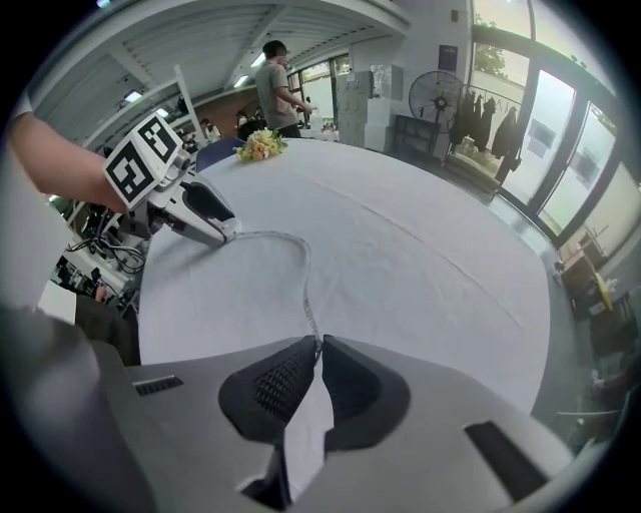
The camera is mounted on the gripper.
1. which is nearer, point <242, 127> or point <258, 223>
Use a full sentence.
Looking at point <242, 127> and point <258, 223>, the camera sits closer to point <258, 223>.
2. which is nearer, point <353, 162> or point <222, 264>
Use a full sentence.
Looking at point <353, 162> and point <222, 264>, the camera sits closer to point <222, 264>.
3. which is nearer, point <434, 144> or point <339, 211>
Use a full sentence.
Looking at point <434, 144> and point <339, 211>, the camera sits closer to point <339, 211>.
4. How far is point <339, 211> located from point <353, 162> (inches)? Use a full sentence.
The direct distance between point <339, 211> and point <353, 162> works out to 9.4 inches.
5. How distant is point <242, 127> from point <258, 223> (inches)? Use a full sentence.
The distance of point <258, 223> from point <242, 127> is about 73.0 inches.
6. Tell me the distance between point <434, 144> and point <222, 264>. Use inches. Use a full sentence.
In the real scene, point <434, 144> and point <222, 264> are separated by 137.3 inches, point to point.
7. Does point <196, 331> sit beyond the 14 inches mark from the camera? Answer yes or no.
No.
